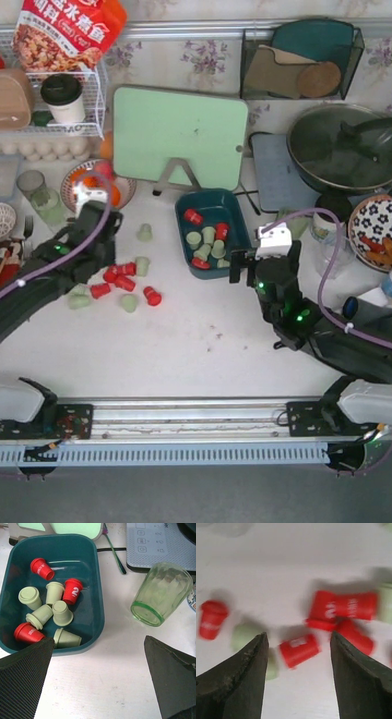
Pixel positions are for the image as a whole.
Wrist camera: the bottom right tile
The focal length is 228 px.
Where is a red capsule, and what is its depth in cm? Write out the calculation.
Pixel: (298, 650)
Edges: (282, 657), (318, 643)
Size in the image = √((318 − 282)² + (657 − 643)²) = 39 px
True size ≈ 4.2 cm
Depth = focal length × true size ÷ size in the image = 228 × 4.2 ÷ 39 = 24.6 cm
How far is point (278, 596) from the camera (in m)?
0.29
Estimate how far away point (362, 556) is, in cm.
26.8
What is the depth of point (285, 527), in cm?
28.4
